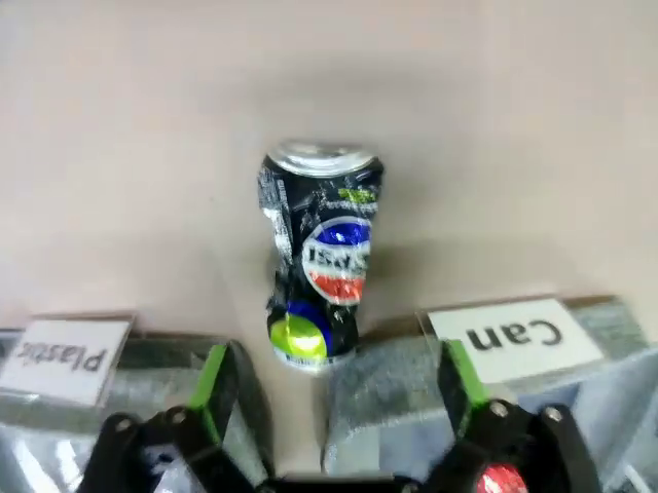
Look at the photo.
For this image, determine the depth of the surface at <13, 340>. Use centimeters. 25.0
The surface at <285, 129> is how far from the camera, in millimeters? 220
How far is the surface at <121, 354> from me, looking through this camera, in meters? 0.236
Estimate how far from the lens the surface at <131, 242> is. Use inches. 9.3
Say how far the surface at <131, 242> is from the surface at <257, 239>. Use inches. 3.7
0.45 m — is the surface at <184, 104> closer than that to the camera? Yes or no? Yes.
